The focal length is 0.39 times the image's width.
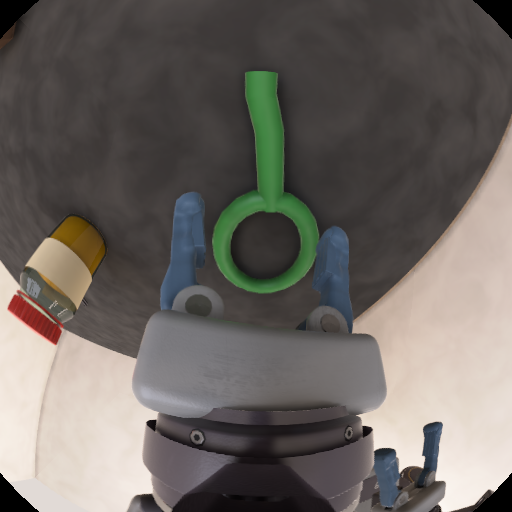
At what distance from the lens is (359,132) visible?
108mm

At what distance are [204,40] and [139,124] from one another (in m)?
0.074

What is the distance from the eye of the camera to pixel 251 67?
8.4 cm

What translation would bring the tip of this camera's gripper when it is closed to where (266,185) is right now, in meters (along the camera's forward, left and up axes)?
(0.005, -0.001, 0.025)

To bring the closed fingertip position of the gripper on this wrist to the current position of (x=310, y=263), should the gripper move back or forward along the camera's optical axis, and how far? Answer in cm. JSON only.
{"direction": "forward", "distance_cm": 6.0}

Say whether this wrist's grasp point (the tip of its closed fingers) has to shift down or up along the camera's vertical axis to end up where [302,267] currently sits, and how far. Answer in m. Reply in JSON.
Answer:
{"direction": "down", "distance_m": 0.031}

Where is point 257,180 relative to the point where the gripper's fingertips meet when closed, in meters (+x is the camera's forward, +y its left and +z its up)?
(0.012, 0.004, 0.031)

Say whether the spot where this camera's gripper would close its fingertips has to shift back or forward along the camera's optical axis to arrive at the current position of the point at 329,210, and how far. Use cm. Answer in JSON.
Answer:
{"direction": "forward", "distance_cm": 3.7}

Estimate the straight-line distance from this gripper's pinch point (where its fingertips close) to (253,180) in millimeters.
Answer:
42

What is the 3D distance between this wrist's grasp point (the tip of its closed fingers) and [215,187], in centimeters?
5.6

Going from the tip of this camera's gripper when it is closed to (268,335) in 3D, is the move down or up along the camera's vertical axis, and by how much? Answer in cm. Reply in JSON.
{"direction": "down", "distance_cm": 4.1}

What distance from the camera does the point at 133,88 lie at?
8.6 centimetres

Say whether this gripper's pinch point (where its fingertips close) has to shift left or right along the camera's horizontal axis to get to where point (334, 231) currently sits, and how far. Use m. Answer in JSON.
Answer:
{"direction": "right", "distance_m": 0.041}

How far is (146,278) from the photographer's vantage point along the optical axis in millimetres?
240

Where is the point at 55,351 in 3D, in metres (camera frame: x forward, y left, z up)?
(1.236, 2.184, -1.040)

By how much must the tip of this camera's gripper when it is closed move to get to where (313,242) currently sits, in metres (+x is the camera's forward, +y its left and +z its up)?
(0.041, -0.042, -0.009)

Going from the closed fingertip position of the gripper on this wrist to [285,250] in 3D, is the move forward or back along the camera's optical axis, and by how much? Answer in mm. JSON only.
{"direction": "forward", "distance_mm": 72}

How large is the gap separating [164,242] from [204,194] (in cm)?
7.4

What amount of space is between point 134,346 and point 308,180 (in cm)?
67.5

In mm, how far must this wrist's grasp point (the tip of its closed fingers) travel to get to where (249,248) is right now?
74
